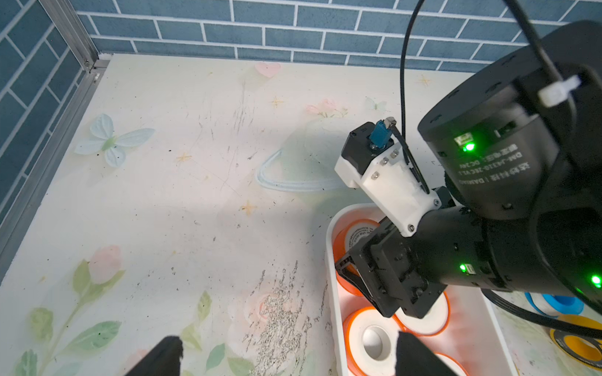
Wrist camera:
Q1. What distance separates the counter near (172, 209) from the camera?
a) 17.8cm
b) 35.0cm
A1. b) 35.0cm

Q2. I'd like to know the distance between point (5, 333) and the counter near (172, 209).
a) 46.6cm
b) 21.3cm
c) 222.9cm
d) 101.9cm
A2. b) 21.3cm

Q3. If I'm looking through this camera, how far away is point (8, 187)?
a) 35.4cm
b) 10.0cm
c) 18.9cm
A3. a) 35.4cm

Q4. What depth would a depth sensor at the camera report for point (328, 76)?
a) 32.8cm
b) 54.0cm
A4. b) 54.0cm

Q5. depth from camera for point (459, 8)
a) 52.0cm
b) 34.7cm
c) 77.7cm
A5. a) 52.0cm

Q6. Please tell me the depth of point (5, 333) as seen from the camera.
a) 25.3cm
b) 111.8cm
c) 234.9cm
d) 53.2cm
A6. a) 25.3cm

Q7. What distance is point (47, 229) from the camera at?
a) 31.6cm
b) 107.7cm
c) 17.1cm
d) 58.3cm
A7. a) 31.6cm

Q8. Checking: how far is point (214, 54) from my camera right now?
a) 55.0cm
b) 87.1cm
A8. a) 55.0cm

